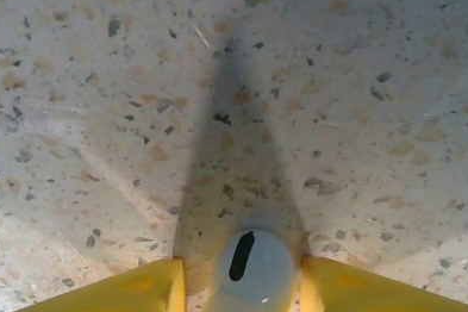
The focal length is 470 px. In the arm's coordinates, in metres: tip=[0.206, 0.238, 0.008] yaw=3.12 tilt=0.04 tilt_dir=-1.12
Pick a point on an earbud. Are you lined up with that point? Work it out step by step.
Earbud: at (245, 311)
Spot straight below the gripper: (242, 281)
Offset right in the image ≈ 0.001 m
Offset up in the image ≈ 0.004 m
Image right, in the arm's axes = (cos(yaw), sin(yaw)) = (cos(3.12), sin(3.12)) = (-1.000, 0.022)
Image up, in the arm's axes = (-sin(yaw), cos(yaw)) = (-0.022, -1.000)
Move = offset right * image right + offset up * image up = 0.001 * (-1.000, 0.022) + 0.004 * (-0.022, -1.000) = (-0.001, -0.004) m
Goal = tip + move = (0.206, 0.238) + (-0.001, -0.004) = (0.205, 0.234) m
Distance to move = sqrt((-0.001)^2 + (-0.004)^2) = 0.004 m
Lined up (within 0.02 m)? 0.004 < 0.02, so yes
